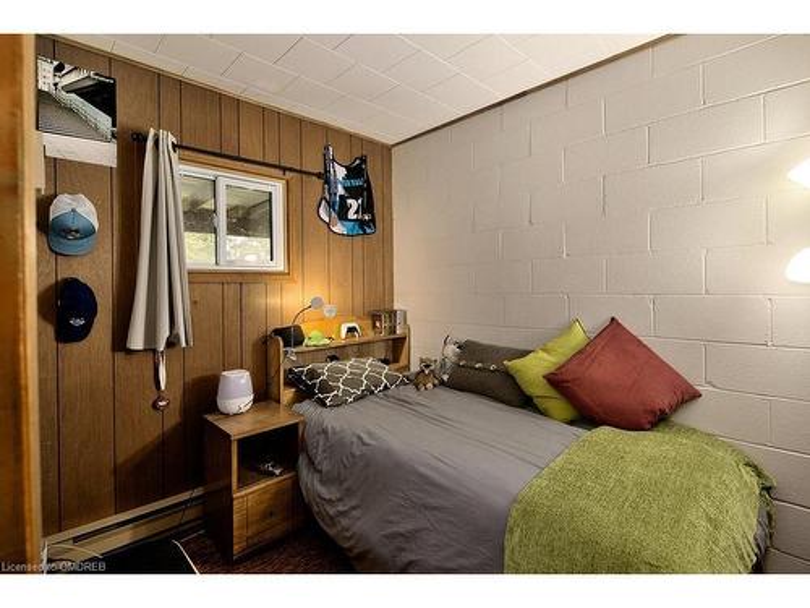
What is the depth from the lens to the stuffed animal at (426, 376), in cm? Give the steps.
Edges: (425, 358), (425, 390)
Actual span across the line of sight ≈ 20.6 cm
Apparent span = 390 - 358 = 32 px
Focal length ≈ 380 px
Distance from the camera = focal length · actual span / apparent span = 380 · 20.6 / 32 = 244.6 cm
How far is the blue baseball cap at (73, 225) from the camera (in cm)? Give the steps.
Edges: (72, 193), (72, 256)
Actual span across the line of sight ≈ 28.3 cm
Apparent span = 256 - 193 = 63 px
Distance from the camera = focal length · actual span / apparent span = 380 · 28.3 / 63 = 170.7 cm
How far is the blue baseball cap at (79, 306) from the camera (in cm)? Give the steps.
Edges: (77, 278), (76, 343)
Actual span across the line of sight ≈ 29.9 cm
Apparent span = √((77 - 76)² + (343 - 278)²) = 65 px
Distance from the camera = focal length · actual span / apparent span = 380 · 29.9 / 65 = 174.8 cm
